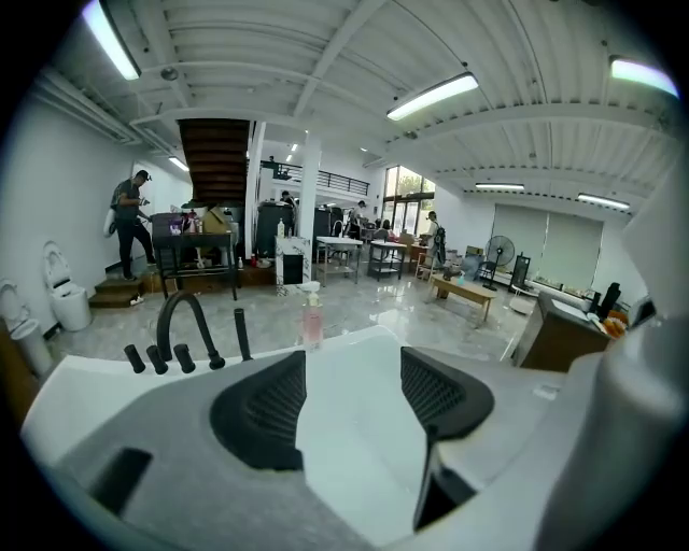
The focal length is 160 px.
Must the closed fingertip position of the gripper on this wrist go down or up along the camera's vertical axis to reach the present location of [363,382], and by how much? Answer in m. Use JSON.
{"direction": "down", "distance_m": 0.432}

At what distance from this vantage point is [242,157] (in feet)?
8.079

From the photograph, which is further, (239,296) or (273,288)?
(273,288)

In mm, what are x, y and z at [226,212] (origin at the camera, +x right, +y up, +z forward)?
(-2328, 1149, 2563)

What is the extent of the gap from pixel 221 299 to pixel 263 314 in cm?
72.9

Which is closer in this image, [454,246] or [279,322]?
[279,322]

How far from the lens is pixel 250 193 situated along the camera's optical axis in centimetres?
218.0

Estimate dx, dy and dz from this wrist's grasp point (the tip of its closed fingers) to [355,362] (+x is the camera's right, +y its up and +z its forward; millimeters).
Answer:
(19, -312, 504)

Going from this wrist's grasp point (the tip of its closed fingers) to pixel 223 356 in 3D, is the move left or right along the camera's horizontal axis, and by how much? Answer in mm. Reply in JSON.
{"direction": "left", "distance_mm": 993}

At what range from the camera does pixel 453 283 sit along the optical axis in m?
2.049

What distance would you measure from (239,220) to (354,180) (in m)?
4.342

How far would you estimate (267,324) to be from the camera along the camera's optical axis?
60.13 inches

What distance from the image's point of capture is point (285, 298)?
2119 millimetres

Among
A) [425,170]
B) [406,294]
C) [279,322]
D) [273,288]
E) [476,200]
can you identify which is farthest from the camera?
[476,200]

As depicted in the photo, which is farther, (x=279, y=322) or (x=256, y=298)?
(x=256, y=298)

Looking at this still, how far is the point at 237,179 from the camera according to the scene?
2.847 m

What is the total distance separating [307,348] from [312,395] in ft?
0.670

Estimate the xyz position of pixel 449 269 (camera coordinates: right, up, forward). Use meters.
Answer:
(1.461, 0.047, 2.152)

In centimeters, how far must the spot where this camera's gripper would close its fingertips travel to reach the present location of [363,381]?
67.9

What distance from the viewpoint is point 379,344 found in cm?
65.2

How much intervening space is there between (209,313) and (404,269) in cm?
430.0

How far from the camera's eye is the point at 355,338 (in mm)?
646

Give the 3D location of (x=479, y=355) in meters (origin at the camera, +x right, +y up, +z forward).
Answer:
(1.319, -0.841, 1.277)

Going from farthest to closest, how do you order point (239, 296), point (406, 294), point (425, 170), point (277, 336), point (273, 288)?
point (425, 170) > point (406, 294) > point (273, 288) > point (239, 296) > point (277, 336)

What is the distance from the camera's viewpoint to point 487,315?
6.389 ft

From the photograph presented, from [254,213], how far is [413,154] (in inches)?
138.12

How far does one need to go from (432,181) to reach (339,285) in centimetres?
378.8
